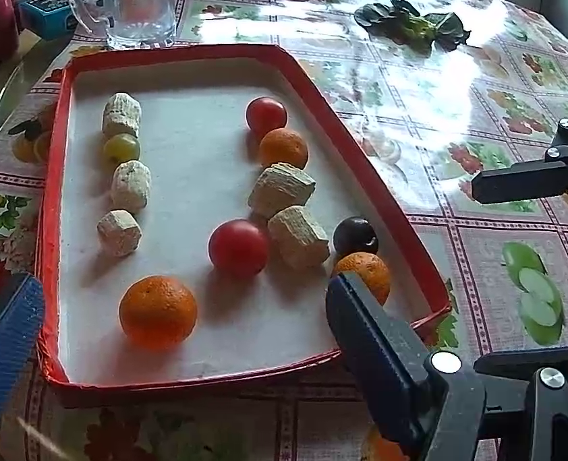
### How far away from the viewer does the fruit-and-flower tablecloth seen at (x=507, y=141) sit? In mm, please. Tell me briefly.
Roughly 393 millimetres.

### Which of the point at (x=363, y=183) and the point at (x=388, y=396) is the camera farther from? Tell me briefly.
The point at (x=363, y=183) is further away.

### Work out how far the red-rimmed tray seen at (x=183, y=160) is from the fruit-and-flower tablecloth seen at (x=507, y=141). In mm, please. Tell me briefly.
335 millimetres or so.

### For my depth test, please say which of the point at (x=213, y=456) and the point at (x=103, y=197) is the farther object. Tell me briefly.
I think the point at (x=103, y=197).

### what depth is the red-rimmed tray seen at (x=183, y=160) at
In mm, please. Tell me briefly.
The camera is 291 millimetres from the red-rimmed tray seen at (x=183, y=160).

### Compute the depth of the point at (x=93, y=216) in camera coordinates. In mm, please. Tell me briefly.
It's 243 millimetres away.

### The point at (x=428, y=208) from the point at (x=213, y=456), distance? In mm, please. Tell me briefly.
The distance is about 223 millimetres.

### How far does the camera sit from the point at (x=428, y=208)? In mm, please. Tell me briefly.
Roughly 302 millimetres from the viewpoint.

